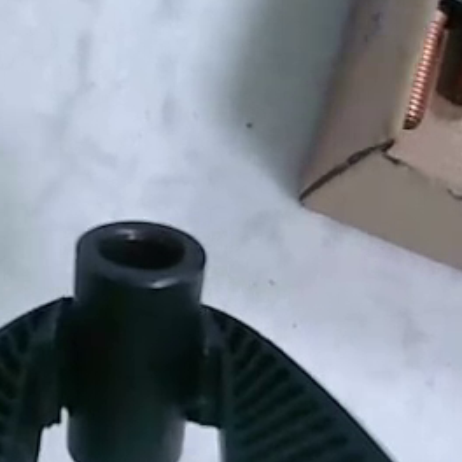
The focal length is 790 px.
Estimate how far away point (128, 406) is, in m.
0.121
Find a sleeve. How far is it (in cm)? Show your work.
Pixel: (132, 354)
Opposite edges: (63, 348), (204, 356)
Span in pixels = √((204 - 63)² + (356 - 348)²) = 141 px
True span ≈ 2.2 cm
Distance = focal length × true span / span in pixels = 790 × 2.2 / 141 = 12.3 cm
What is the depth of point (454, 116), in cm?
20.7
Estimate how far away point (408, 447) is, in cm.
18.5
